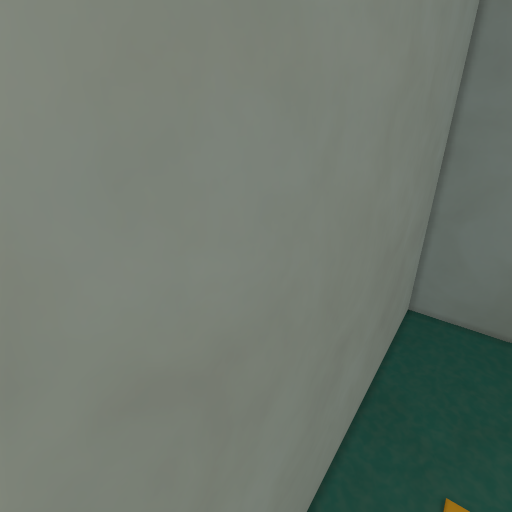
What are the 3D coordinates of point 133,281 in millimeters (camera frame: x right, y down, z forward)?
(-112, 23, 302)

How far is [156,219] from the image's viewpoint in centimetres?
30.5

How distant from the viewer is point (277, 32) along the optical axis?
37.5 centimetres

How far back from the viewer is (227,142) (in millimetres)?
356

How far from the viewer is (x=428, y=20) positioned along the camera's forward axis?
0.844m

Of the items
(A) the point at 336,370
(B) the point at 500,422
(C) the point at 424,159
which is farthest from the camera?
(B) the point at 500,422

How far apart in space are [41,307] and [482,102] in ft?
6.120

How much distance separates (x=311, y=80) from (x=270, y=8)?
12.4 cm

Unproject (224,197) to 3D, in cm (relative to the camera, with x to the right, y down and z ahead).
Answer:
(-3.6, -6.7, 37.5)

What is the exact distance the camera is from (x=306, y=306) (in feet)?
2.199

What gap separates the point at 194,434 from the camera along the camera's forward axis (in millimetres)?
453

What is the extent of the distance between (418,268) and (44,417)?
208.0 cm

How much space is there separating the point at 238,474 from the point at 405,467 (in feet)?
3.434

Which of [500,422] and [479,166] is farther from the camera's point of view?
[479,166]

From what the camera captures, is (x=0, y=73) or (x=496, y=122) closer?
(x=0, y=73)

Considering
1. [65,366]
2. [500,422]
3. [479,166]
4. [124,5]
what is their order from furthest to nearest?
[479,166] → [500,422] → [65,366] → [124,5]

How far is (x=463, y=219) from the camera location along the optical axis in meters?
1.736

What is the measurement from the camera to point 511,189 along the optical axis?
1561 mm

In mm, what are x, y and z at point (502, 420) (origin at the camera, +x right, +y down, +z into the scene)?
(1100, 734, 1470)

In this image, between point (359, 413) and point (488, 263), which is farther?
point (488, 263)

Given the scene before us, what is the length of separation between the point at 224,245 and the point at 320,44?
31.3cm

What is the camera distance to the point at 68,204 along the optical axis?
0.779 feet

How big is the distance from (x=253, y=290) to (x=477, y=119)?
1615 millimetres
